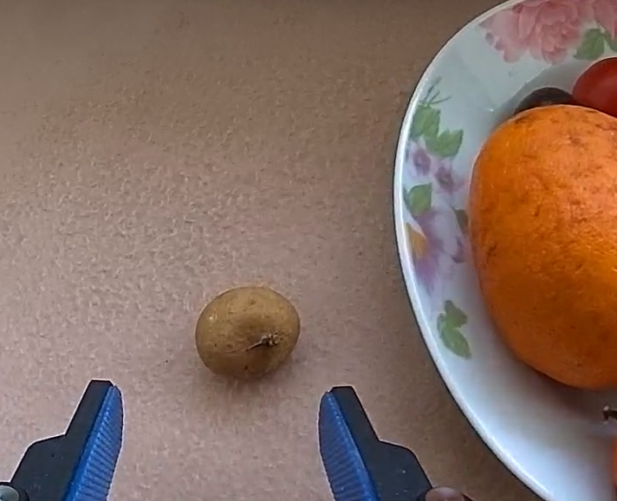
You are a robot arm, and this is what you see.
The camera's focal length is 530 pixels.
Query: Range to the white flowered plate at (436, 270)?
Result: approximately 12.6 centimeters
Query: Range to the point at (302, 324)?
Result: approximately 15.1 centimeters
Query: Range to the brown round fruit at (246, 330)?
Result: approximately 13.1 centimeters
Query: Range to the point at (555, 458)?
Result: approximately 10.6 centimeters
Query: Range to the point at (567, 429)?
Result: approximately 11.2 centimeters
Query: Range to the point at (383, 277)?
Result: approximately 15.2 centimeters
